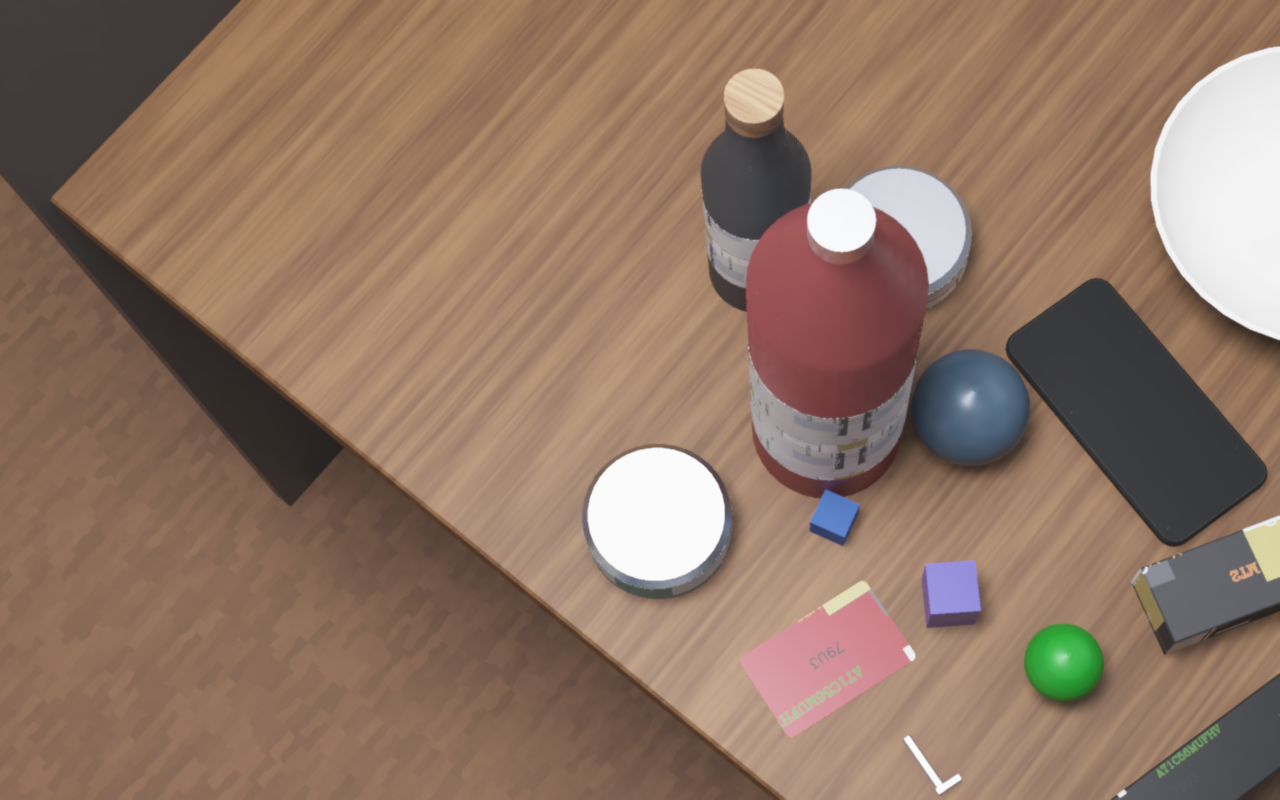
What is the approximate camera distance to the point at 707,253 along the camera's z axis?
1.231 m

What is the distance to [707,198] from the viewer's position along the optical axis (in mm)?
1131

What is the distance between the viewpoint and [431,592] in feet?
6.385

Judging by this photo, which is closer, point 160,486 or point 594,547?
point 594,547

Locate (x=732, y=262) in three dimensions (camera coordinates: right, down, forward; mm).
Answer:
(52, -78, 1187)

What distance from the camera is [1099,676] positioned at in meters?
1.146

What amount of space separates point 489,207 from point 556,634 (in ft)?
2.364

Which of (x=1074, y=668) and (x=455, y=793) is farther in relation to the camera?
(x=455, y=793)

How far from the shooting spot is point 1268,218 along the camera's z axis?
1249 millimetres

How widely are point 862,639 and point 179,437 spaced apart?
1.001 metres

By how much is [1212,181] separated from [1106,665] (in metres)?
0.301

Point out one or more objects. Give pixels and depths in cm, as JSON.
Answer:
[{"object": "can", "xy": [657, 521], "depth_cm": 118.3}, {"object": "hex key", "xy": [929, 770], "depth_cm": 116.1}]

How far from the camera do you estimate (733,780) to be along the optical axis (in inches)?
73.82

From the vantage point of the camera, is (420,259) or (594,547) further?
(420,259)

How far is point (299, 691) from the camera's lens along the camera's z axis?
192.5cm

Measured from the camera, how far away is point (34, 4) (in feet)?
3.840

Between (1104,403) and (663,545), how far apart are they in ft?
0.888

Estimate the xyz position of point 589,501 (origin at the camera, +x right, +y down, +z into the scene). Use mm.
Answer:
(-29, 58, 1190)
